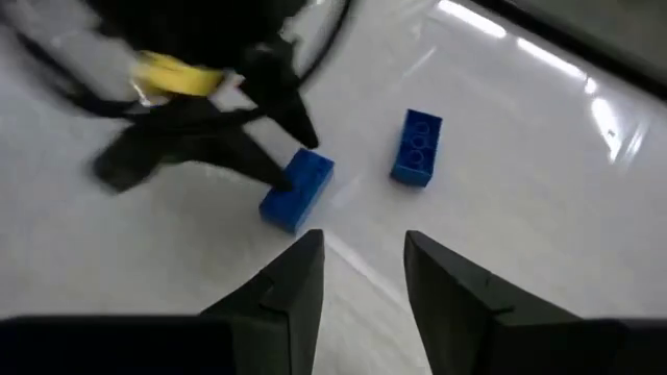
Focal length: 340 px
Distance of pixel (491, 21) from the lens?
0.417m

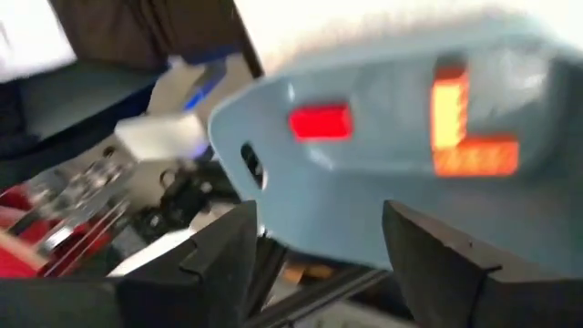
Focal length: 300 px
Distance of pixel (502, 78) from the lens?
0.240m

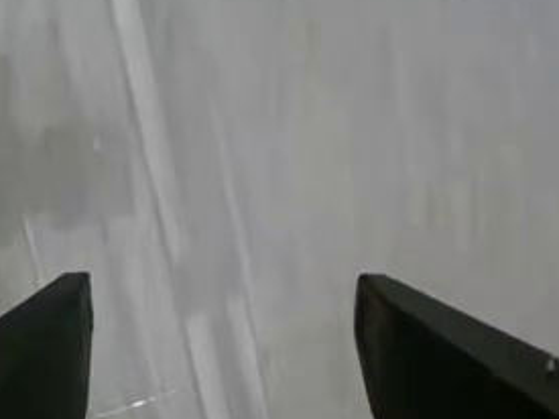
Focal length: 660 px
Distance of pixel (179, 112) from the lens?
0.206m

